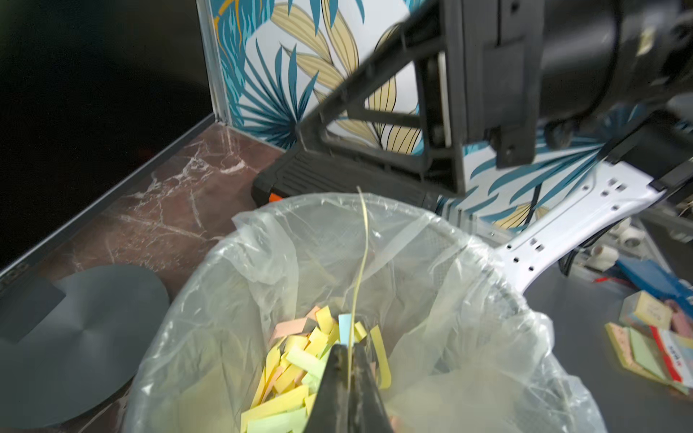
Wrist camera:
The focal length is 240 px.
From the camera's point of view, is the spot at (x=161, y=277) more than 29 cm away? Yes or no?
Yes.
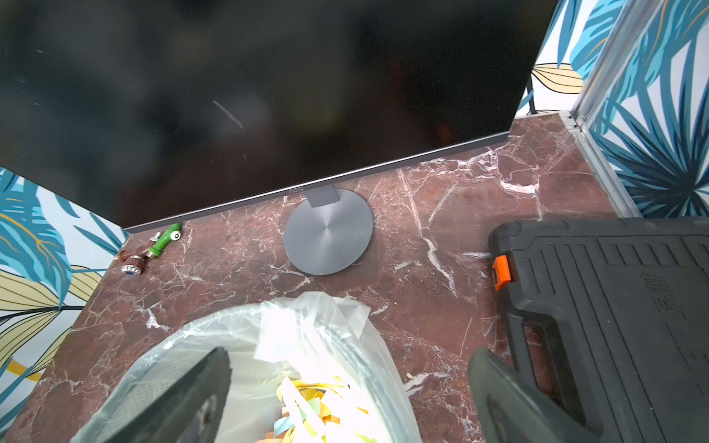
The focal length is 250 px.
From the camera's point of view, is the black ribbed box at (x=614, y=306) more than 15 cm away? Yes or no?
Yes.
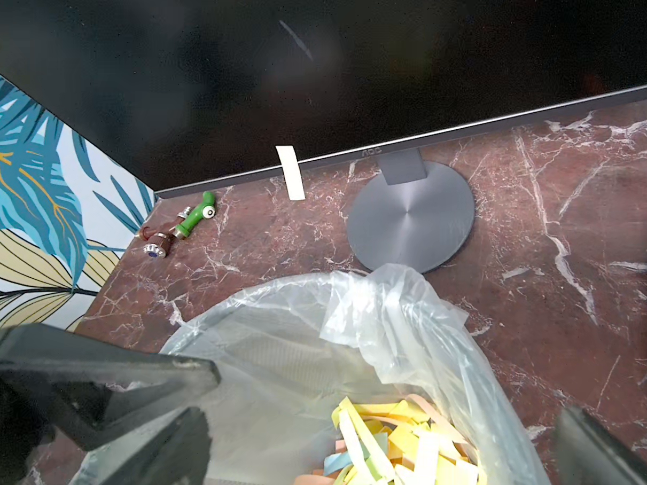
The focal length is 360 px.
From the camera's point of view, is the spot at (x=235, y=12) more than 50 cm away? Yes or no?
No.
